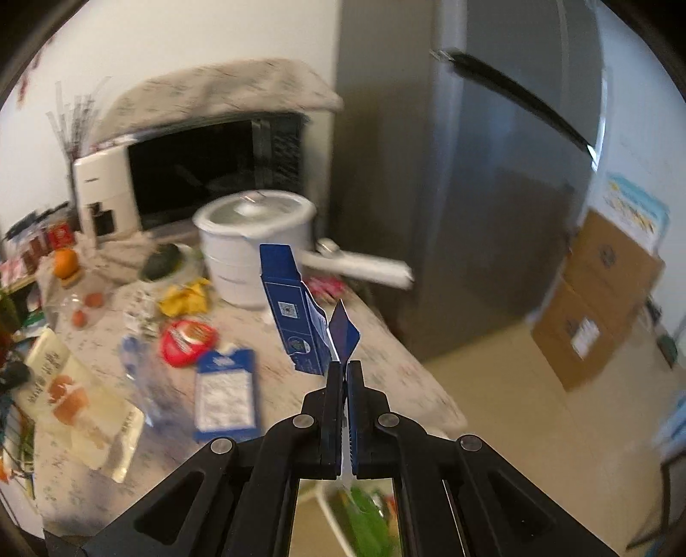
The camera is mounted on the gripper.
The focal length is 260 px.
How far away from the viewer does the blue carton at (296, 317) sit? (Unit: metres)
Roughly 0.207 metres

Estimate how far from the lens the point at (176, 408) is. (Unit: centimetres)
Roughly 32.0 centimetres

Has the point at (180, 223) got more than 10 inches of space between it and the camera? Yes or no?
Yes

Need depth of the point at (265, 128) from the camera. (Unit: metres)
Roughly 0.494 metres

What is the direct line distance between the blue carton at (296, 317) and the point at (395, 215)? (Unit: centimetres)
Roughly 45.3 centimetres

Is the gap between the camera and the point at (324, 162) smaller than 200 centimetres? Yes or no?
Yes

